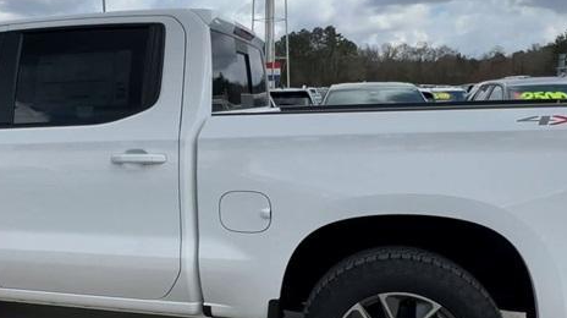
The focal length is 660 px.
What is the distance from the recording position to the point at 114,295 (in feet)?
10.5

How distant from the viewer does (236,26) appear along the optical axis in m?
3.85

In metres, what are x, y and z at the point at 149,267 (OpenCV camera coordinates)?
(-0.64, 0.52, 3.07)

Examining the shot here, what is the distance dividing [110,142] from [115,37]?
22.2 inches

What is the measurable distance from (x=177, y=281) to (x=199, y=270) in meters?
0.13

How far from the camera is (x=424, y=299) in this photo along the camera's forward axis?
2830mm

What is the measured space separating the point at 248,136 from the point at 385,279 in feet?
2.78

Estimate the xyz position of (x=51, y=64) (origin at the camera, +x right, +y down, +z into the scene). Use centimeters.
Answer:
(-119, -49, 333)

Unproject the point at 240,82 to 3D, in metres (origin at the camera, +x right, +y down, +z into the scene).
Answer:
(-0.26, -0.43, 3.86)

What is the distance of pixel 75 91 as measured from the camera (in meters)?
3.27

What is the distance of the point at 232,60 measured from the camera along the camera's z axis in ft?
12.2

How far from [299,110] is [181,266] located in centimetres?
90

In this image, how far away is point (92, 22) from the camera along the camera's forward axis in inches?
132

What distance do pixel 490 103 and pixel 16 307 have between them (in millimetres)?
3540

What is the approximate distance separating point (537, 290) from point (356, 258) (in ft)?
2.40

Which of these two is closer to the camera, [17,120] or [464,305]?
[464,305]

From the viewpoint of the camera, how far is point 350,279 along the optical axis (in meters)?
2.87

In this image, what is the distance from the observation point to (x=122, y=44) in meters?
3.27

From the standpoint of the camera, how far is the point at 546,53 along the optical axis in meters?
73.0
